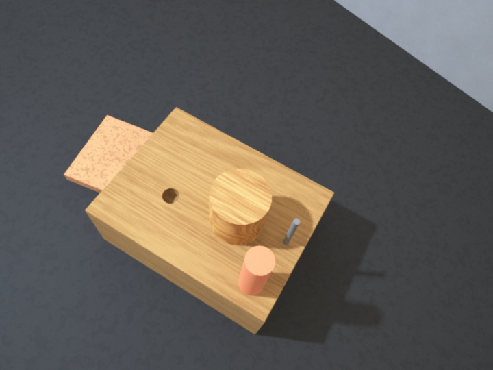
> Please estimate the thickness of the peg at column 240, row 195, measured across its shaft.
About 43mm.
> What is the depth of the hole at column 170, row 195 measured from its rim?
About 10mm.
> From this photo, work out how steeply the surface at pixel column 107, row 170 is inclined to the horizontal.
About 0°.
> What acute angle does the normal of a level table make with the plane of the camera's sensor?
About 62°.
